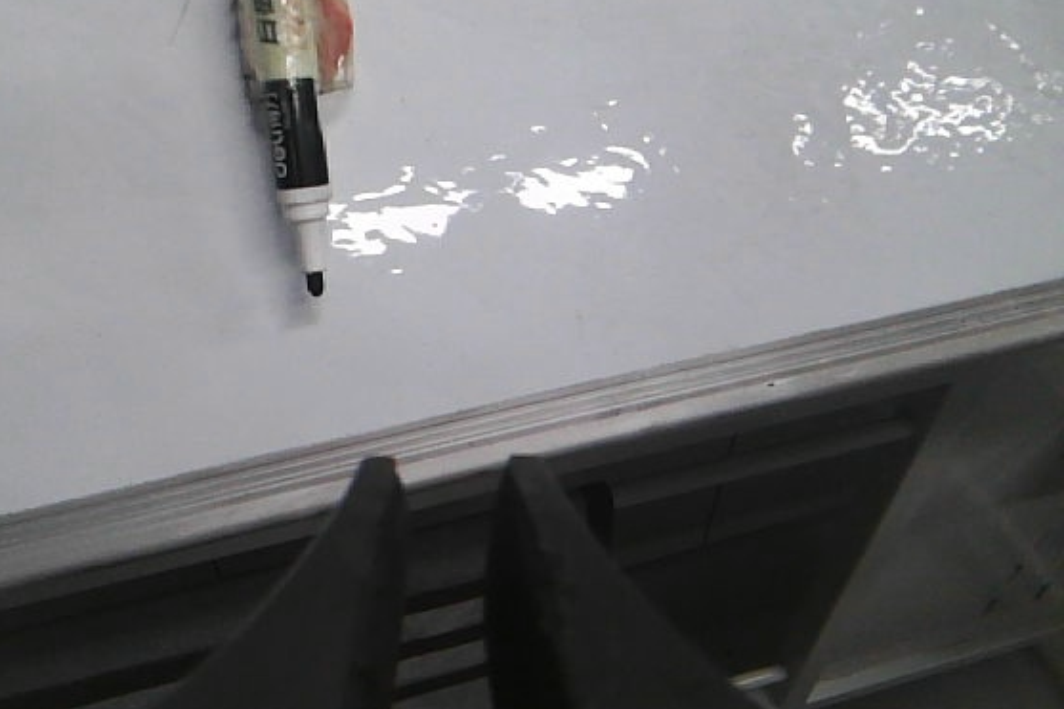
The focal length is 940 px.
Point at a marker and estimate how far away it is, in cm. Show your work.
Pixel: (276, 12)
Edges: (248, 68), (318, 61)
Span in the image = sqrt((318 - 248)**2 + (68 - 61)**2) = 70 px
Physical span ~ 1.9 cm
Distance from the camera = focal length * physical span / span in the image = 940 * 1.9 / 70 = 25.5 cm
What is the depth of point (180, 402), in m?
0.26
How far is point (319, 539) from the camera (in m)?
0.09
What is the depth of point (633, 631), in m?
0.08
